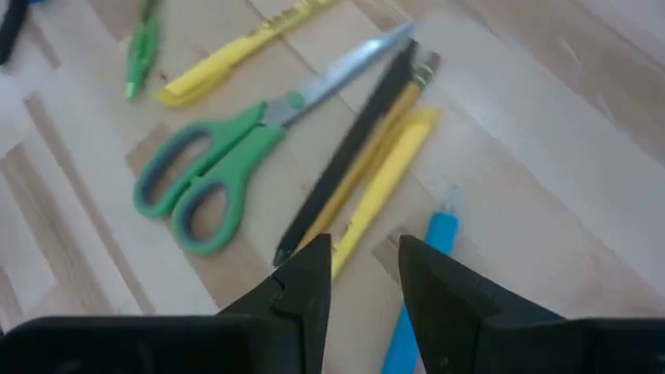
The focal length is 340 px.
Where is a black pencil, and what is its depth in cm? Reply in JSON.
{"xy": [348, 145], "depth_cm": 18.8}
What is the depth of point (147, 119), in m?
0.228
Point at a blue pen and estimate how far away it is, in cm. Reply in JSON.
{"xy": [402, 347], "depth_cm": 16.4}
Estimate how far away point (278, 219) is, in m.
0.197
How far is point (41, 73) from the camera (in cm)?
25.7
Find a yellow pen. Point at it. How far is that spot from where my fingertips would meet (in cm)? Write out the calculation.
Where the fingertips would meet: at (365, 247), depth ≈ 10.9 cm
Yellow pen: at (379, 187), depth ≈ 17.5 cm
Forward = object depth − fingertip depth = 17.5 − 10.9 = 6.6 cm
Right of the fingertips ≈ 1.4 cm
Down from the fingertips ≈ -2.0 cm
Straight-line distance = √(forward² + right² + down²) = √(6.6² + 1.4² + (-2.0)²) = 7.0 cm
